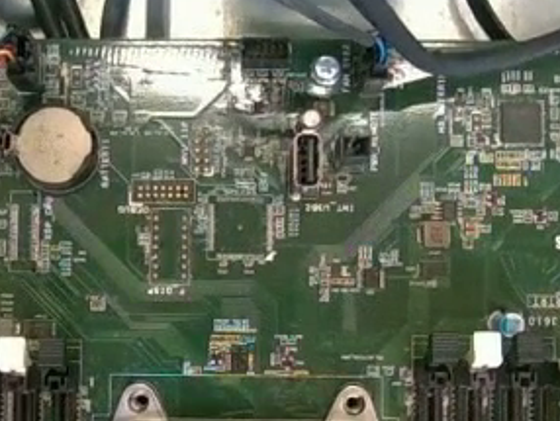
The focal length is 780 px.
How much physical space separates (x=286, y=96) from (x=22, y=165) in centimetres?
7.2

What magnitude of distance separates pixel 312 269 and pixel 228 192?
0.098 ft

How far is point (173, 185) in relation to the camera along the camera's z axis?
20.6 cm

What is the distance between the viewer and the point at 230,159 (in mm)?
208

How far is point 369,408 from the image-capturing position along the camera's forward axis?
0.651 ft

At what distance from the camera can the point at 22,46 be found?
195mm

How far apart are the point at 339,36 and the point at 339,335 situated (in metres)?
0.083

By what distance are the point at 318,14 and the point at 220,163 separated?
0.053m

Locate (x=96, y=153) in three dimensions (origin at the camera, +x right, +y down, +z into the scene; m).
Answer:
(-0.048, -0.015, 0.205)

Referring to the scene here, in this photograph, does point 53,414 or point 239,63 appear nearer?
point 53,414

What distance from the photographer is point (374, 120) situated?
21.2 cm

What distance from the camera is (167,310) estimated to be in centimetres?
20.1

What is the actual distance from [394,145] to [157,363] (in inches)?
3.33

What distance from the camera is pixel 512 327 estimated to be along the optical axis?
19.7cm

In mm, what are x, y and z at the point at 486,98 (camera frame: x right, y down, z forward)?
(54, -29, 215)

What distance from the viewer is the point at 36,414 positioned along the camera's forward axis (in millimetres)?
192

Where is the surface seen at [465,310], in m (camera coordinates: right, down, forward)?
(0.048, 0.026, 0.205)

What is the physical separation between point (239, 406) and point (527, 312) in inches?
3.11

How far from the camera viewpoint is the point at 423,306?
20.5 centimetres
